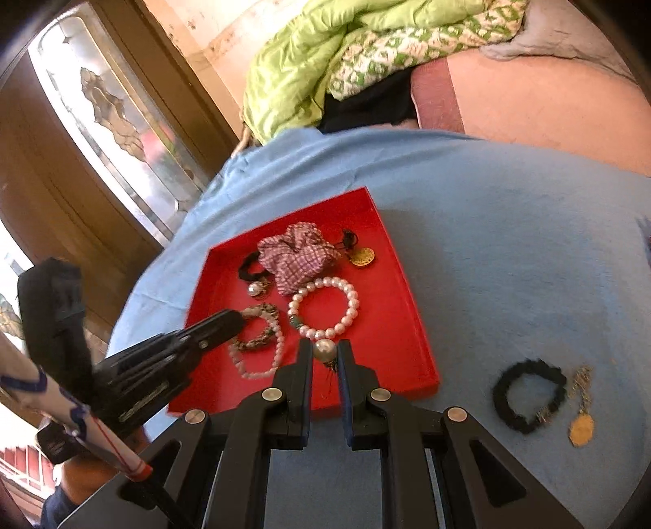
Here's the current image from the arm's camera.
<question>What depth does the camera see the spot at pixel (355,297) at? In cm, please. Roughly is fine. Reply in plain English.</question>
<answer>The range from the camera to the spot at pixel (355,297) is 22 cm.</answer>
<question>What's the straight distance from the spot at pixel (217,157) over to the spot at pixel (355,297)? In cm, please. Roughly is fine. Reply in plain English.</question>
<answer>The estimated distance from the spot at pixel (355,297) to the spot at pixel (217,157) is 105 cm.</answer>
<question>hey which is further back, the spot at pixel (383,178) or the spot at pixel (116,218)
Reply in plain English.</question>
<answer>Of the two, the spot at pixel (383,178) and the spot at pixel (116,218), the farther is the spot at pixel (116,218).</answer>
<question>I need the actual distance from the spot at pixel (501,350) to the spot at pixel (116,218), not the on-screen one. In cm, please. Roughly is fine. Reply in plain English.</question>
<answer>Measured point to point, the spot at pixel (501,350) and the spot at pixel (116,218) are 107 cm apart.</answer>
<question>please estimate depth for the spot at pixel (269,303)
In cm, please. Roughly is fine. Reply in plain English.</question>
<answer>In this image, the depth of the spot at pixel (269,303) is roughly 25 cm.</answer>
<question>Tell me the distance from the viewpoint to the spot at pixel (501,350). In cm, please. Roughly is fine. Reply in plain English.</question>
<answer>The spot at pixel (501,350) lies at roughly 14 cm from the camera.</answer>
<question>In this photo, does the spot at pixel (424,301) lie less than 8 cm from the point the shot was taken from?</question>
<answer>no</answer>
<question>Give me the depth of the spot at pixel (217,157). In cm, please. Roughly is fine. Reply in plain English.</question>
<answer>From the viewpoint of this photo, the spot at pixel (217,157) is 96 cm away.</answer>
